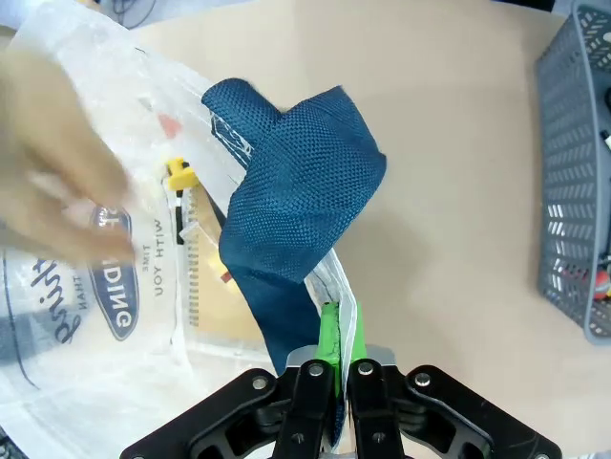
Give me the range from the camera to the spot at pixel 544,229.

The image puts the spot at pixel 544,229 at a depth of 30.2 cm.

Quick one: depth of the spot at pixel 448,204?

In camera coordinates, the spot at pixel 448,204 has a depth of 33.3 cm.

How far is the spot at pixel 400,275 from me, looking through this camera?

From where the picture was taken, the spot at pixel 400,275 is about 34.5 cm away.

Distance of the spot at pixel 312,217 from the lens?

The spot at pixel 312,217 lies at roughly 12.0 cm from the camera.

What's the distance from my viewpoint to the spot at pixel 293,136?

The depth at the spot at pixel 293,136 is 11.1 cm.

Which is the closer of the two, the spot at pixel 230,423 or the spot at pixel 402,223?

For the spot at pixel 230,423 versus the spot at pixel 402,223, closer to the camera is the spot at pixel 230,423.

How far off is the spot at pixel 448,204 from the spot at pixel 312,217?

A straight line from the spot at pixel 312,217 to the spot at pixel 448,204 would be 25.6 cm long.

